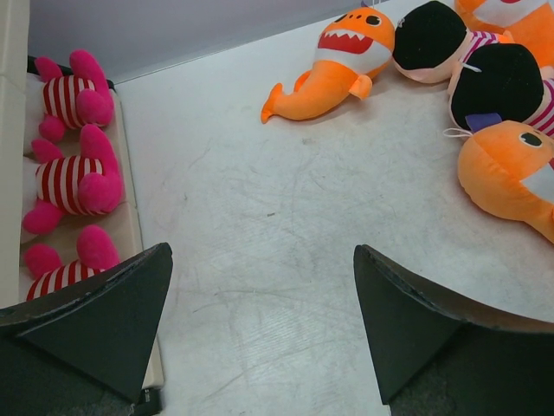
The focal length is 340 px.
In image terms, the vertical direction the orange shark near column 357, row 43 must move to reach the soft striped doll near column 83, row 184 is down.
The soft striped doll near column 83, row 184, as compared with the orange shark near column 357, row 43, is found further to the left in the image.
